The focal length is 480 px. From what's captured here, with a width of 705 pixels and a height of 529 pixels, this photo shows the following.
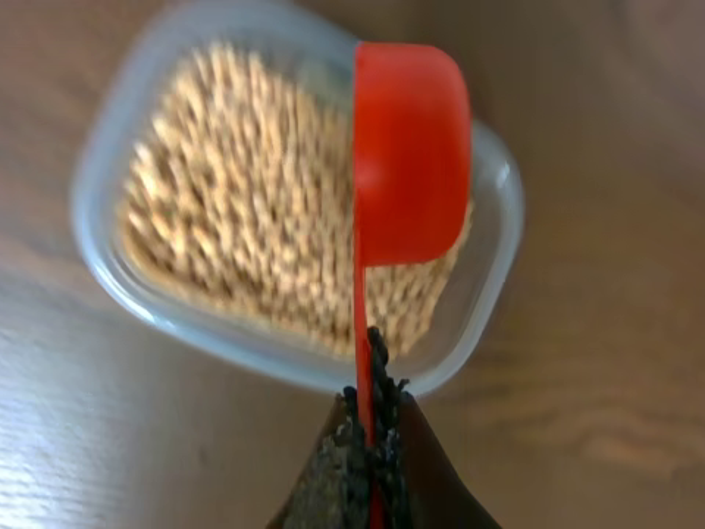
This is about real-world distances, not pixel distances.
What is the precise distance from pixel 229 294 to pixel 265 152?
0.056m

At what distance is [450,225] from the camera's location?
12.1 cm

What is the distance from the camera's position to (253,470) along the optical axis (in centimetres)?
25.2

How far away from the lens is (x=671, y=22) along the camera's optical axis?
0.321m

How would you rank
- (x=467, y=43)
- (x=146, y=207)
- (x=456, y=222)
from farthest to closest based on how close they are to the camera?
(x=467, y=43)
(x=146, y=207)
(x=456, y=222)

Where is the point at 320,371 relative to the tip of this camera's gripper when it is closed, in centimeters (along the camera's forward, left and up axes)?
(9.2, 1.4, -0.7)

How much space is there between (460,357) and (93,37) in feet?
0.685

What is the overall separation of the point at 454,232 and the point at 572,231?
8.59 inches

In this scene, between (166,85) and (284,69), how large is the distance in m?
0.042

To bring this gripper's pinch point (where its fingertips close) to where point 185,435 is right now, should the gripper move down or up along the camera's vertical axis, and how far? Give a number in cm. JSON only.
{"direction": "down", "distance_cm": 5.1}

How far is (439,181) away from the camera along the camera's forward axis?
0.113 meters

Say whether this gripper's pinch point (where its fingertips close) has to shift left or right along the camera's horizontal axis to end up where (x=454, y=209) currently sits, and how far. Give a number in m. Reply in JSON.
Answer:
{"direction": "right", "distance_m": 0.024}

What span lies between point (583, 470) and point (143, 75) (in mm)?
363

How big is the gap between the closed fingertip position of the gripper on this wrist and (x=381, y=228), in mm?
49

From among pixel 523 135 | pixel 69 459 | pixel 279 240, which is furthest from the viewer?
pixel 523 135

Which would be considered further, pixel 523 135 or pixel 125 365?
pixel 523 135

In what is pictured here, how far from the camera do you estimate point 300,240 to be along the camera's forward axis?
7.74 inches

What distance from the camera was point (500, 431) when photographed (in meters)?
0.306

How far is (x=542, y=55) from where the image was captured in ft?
0.932

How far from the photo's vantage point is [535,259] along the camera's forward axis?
0.300 m

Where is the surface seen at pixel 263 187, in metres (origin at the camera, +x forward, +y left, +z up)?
(0.186, 0.034, 0.030)

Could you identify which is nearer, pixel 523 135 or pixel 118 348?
pixel 118 348

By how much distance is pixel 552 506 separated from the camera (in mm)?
331

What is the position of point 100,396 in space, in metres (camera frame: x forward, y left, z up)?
(0.223, 0.117, -0.061)

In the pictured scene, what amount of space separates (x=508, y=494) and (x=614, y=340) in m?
0.130

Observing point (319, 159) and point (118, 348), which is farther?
point (118, 348)

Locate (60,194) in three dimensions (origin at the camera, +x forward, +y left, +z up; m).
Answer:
(0.207, 0.127, 0.030)
